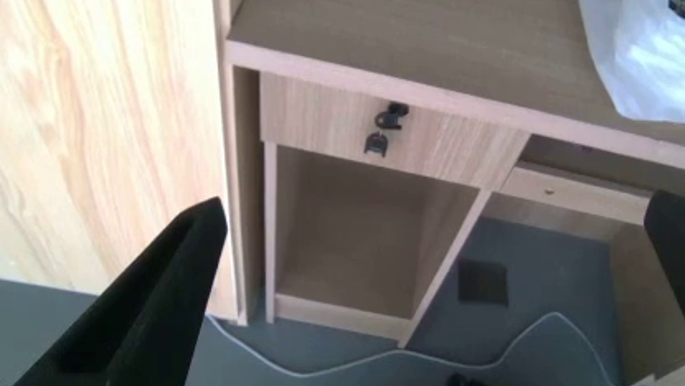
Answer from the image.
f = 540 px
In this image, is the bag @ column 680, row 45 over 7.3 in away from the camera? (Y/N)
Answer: Y
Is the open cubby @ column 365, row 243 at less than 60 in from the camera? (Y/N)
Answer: Y
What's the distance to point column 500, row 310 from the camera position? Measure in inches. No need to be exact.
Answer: Roughly 43 in
